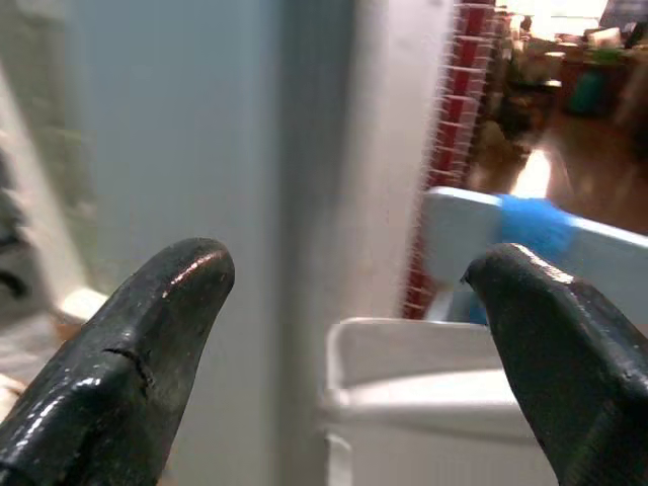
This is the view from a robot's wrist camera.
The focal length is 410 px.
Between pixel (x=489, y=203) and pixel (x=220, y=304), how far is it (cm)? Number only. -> 58.6
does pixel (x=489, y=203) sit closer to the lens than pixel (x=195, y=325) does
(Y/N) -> N
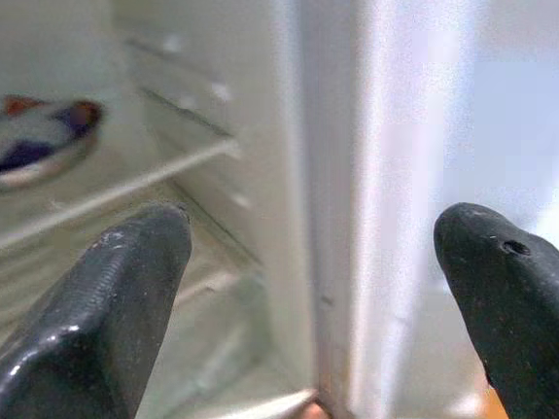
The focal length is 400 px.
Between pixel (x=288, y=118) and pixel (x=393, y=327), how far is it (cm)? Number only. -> 19.0
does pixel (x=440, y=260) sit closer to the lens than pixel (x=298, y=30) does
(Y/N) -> Y
